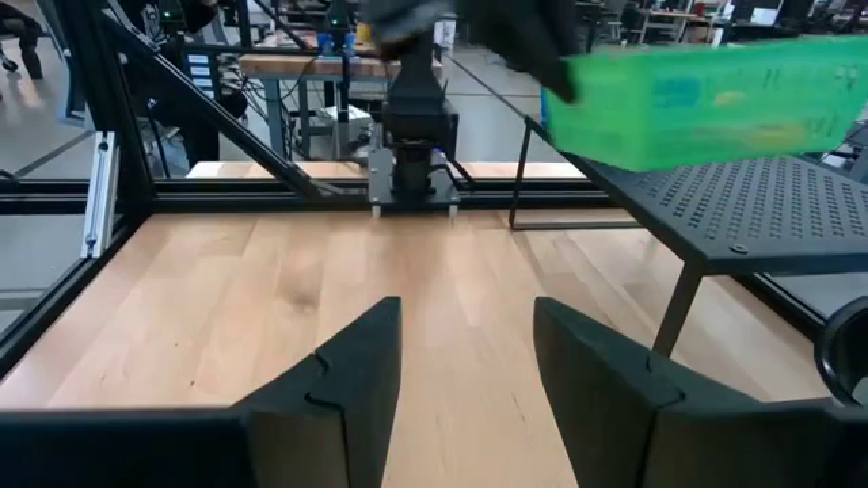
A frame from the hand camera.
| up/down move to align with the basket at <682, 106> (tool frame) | 1.7 inches up |
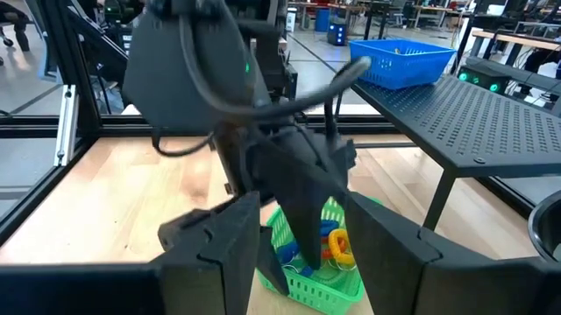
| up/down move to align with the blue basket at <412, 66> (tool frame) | 1.2 inches up |
